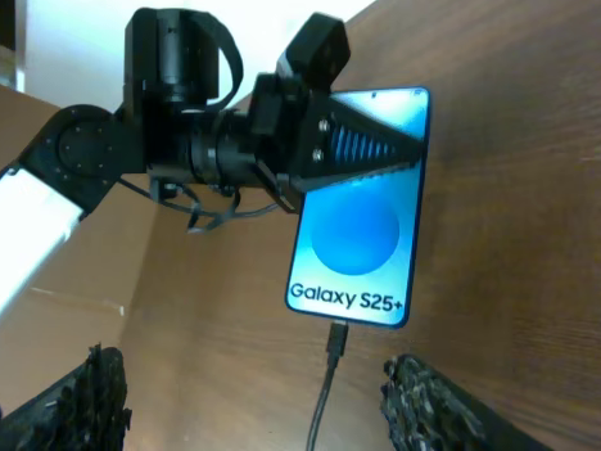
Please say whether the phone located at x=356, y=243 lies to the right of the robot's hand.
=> yes
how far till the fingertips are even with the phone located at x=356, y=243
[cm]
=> Still 16 centimeters.
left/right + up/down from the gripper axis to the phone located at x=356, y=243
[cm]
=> You'd move 6 centimeters to the right and 5 centimeters down.
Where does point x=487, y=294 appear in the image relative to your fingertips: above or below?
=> In the image, point x=487, y=294 is above the fingertips.
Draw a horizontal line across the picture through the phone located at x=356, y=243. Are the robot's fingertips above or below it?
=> The robot's fingertips appear below the phone located at x=356, y=243 in the picture.
